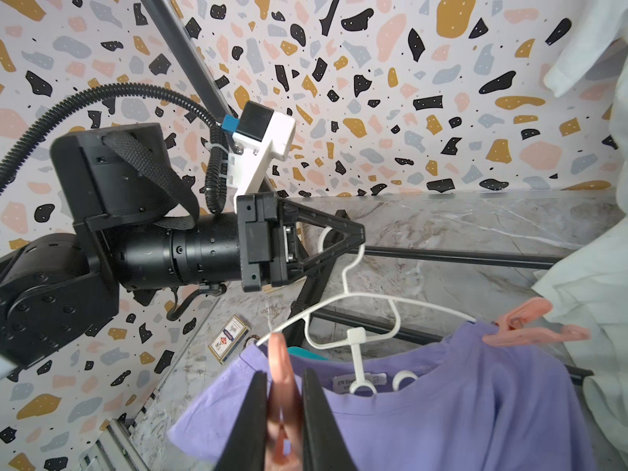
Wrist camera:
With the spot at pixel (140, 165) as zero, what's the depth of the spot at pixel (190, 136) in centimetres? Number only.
52.5

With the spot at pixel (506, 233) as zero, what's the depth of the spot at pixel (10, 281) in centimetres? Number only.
-38.5

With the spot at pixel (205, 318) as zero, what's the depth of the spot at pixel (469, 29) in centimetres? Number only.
-23.6

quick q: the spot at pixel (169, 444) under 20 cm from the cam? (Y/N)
N

